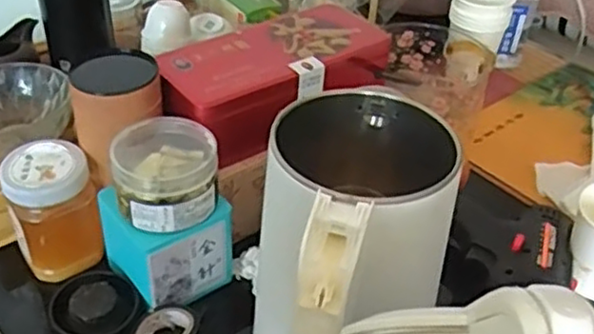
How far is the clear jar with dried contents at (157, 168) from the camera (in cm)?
55.2
